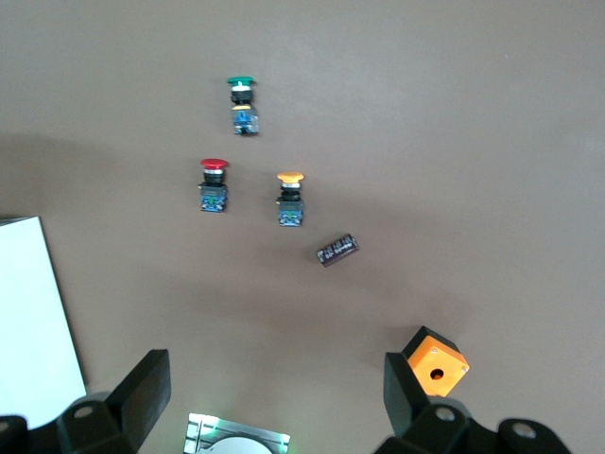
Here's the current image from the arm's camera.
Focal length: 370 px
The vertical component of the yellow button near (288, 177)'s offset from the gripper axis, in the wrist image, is 91 mm up.
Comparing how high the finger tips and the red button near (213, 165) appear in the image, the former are lower.
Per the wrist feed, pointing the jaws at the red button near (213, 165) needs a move up.
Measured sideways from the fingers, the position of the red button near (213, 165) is 121 mm left.
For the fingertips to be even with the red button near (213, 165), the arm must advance 391 mm.
